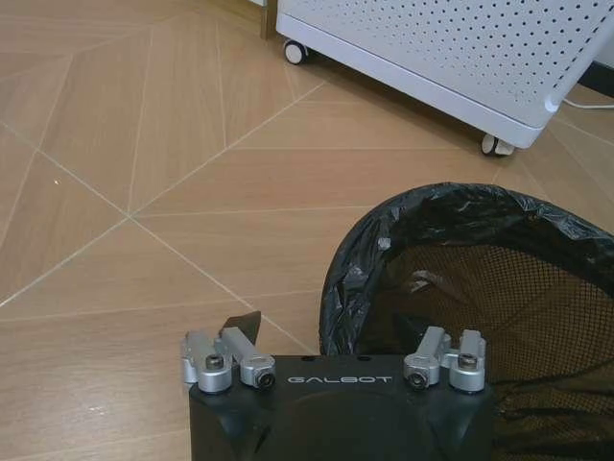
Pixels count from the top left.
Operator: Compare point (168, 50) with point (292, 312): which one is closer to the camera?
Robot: point (292, 312)
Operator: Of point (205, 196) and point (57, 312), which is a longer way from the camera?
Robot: point (205, 196)
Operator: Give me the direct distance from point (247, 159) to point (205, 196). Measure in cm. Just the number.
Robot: 10.7
